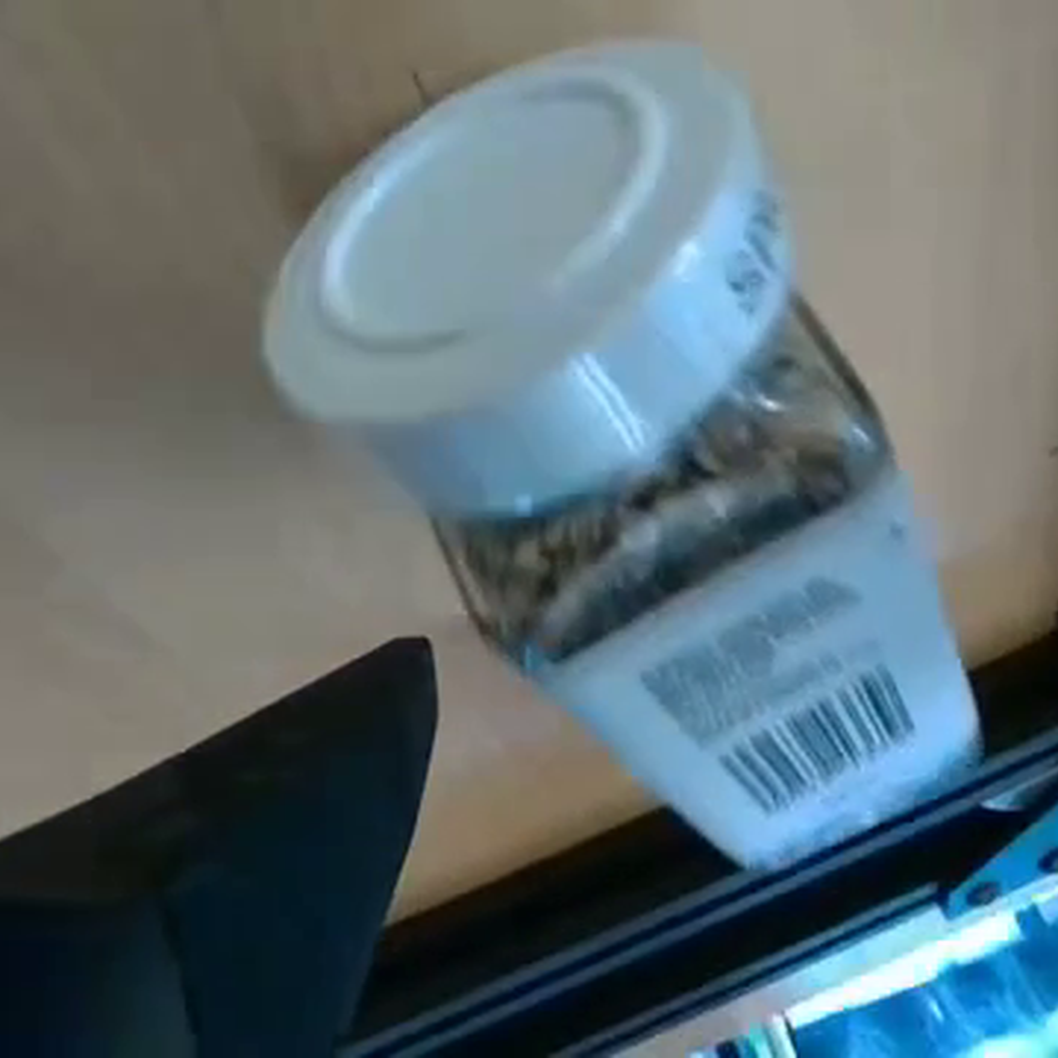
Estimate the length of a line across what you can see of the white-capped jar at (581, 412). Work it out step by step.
Actual span ≈ 10.0 cm
Opposite edges: (451, 97), (767, 861)
Span in pixels = sqrt((767 - 451)^2 + (861 - 97)^2) = 827 px
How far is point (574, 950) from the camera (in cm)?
20.3
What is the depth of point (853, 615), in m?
0.100
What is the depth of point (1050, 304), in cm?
14.8
